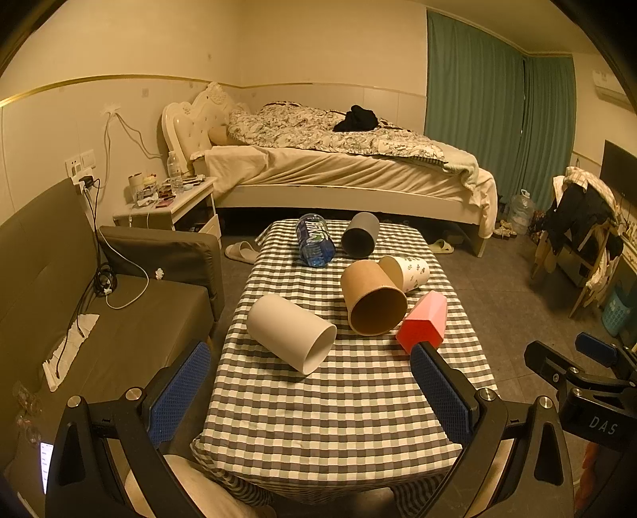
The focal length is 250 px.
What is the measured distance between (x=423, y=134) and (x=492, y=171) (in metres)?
1.17

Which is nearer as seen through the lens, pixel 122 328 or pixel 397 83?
pixel 122 328

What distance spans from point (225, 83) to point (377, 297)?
8.351 feet

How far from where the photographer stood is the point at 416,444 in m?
0.21

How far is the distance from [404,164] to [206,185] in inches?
42.74

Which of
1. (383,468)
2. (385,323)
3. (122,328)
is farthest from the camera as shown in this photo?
(122,328)

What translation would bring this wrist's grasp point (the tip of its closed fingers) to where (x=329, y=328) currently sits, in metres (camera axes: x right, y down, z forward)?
(0.024, 0.034, 0.173)

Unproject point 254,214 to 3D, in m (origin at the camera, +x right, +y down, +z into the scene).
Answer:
(-0.407, -0.435, 1.744)

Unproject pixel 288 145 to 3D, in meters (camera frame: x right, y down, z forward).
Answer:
(-0.131, -0.772, 1.336)

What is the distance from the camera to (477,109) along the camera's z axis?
199.4 cm

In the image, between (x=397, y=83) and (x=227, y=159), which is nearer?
(x=227, y=159)

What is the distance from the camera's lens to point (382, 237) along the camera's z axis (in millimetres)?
586

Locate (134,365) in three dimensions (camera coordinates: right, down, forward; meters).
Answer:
(-0.456, 0.240, 0.484)

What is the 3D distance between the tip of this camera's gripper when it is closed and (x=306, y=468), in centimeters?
18.4

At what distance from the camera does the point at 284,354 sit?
27.5 centimetres

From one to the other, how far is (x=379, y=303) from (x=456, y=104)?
10.327ft

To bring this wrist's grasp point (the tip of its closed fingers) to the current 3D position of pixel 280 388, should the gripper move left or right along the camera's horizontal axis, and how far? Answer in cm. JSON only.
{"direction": "left", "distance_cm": 3.6}

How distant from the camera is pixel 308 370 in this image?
297mm

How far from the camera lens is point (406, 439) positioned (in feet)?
0.72

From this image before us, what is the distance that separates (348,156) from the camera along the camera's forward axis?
1238 mm

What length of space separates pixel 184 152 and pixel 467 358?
5.403ft

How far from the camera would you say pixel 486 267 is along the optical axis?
1.39 meters

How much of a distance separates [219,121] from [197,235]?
1.44 m

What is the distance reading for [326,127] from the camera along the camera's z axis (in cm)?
164.8

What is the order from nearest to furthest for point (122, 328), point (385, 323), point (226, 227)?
point (385, 323) → point (122, 328) → point (226, 227)

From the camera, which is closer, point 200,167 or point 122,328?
point 122,328

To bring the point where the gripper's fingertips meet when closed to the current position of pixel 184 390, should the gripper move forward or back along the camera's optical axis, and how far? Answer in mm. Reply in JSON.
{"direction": "back", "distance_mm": 50}
